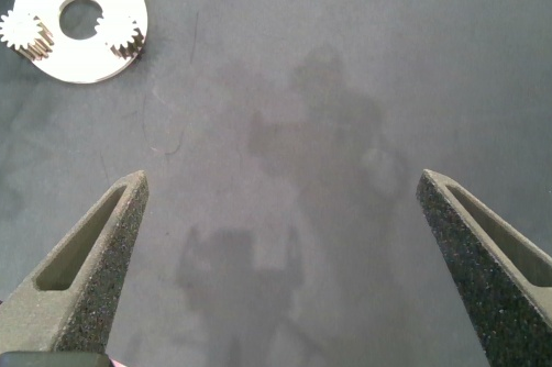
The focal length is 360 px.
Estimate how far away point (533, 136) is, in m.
0.409
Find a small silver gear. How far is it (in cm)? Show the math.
Pixel: (119, 31)
Edge pixels: (103, 38), (143, 38)
Size in the image = 143 - 103 = 40 px
Real size ≈ 3.9 cm
Distance = focal length * real size / size in the image = 360 * 3.9 / 40 = 35.1 cm
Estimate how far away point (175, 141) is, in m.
0.386
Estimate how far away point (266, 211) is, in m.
0.388
